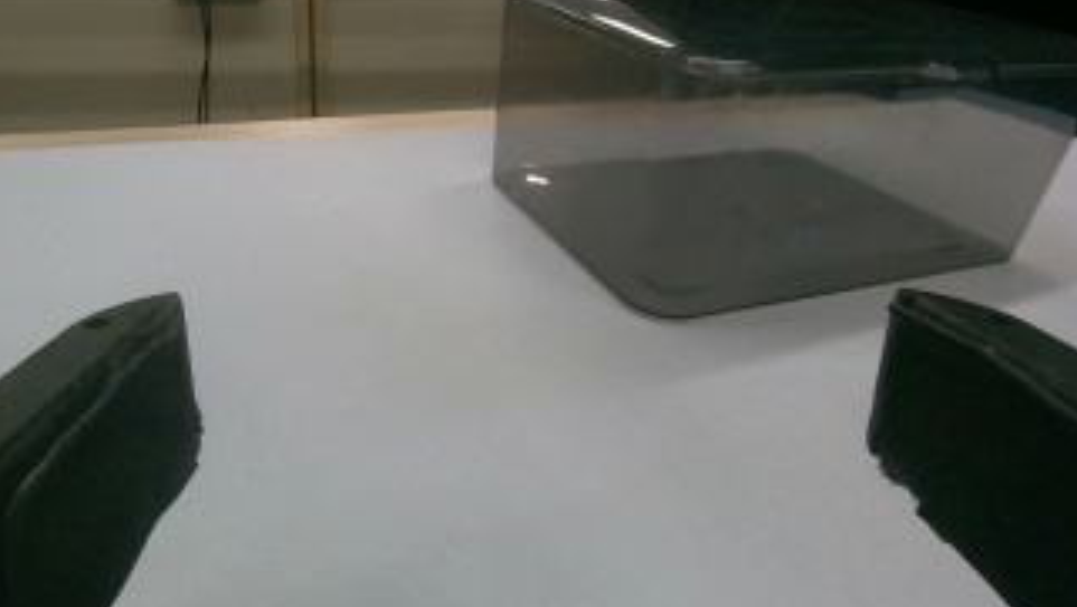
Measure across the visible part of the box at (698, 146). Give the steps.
Actual size ≈ 25.0 cm
Opposite edges: (499, 132), (1051, 171)
Size in the image = √((1051 − 499)² + (171 − 132)²) = 553 px
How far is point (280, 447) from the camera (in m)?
0.21
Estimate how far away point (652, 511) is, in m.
0.20
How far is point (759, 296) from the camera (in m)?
0.29
